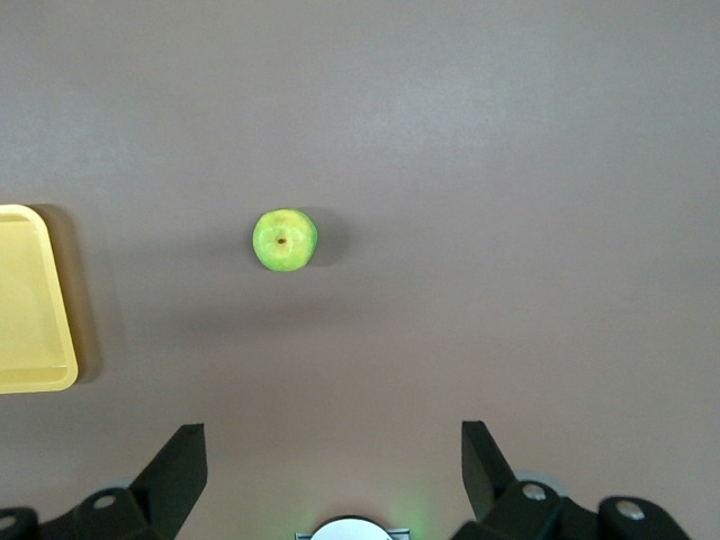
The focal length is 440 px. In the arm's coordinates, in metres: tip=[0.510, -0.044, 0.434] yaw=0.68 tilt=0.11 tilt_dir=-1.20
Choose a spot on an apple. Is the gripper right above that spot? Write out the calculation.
Apple: at (284, 235)
Spot straight below the gripper: (362, 243)
Gap right in the picture ≈ -0.092 m
Gap up in the picture ≈ 0.022 m
Picture right, in the arm's axes = (cos(yaw), sin(yaw)) = (cos(0.68), sin(0.68)) = (0.778, 0.629)
Picture up, in the arm's axes = (-sin(yaw), cos(yaw)) = (-0.629, 0.778)
Move = gap right × picture right + gap up × picture up = -0.092 × (0.778, 0.629) + 0.022 × (-0.629, 0.778) = (-0.085, -0.041) m
Target = tip + move = (0.510, -0.044) + (-0.085, -0.041) = (0.425, -0.085) m
Distance to move = √((-0.085)² + (-0.041)²) = 0.094 m
Lined up (within 0.02 m)? 0.094 ≥ 0.02, so no
